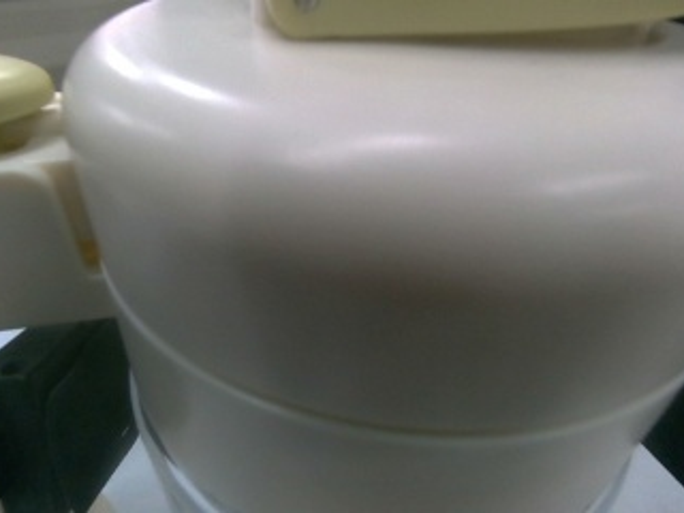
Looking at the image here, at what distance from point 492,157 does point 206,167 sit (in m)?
0.017

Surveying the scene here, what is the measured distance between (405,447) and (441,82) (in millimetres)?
26

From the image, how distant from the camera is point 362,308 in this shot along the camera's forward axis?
27mm

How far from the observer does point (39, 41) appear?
1112 mm

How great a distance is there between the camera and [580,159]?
2.8cm

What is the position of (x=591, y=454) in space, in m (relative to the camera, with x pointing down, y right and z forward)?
(0.017, 0.021, 0.041)

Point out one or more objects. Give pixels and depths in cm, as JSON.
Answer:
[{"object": "cream lid", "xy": [405, 214], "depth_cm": 2.5}]

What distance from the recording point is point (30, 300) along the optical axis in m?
0.046

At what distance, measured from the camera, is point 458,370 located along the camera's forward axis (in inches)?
1.16

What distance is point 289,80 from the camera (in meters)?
0.035

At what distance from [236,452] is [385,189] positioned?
0.090 feet

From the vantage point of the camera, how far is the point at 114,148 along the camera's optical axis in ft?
0.112

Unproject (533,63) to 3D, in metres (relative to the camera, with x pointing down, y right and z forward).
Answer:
(-0.015, 0.015, 0.037)

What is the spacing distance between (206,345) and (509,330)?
2.1 cm

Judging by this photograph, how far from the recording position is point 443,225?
25mm
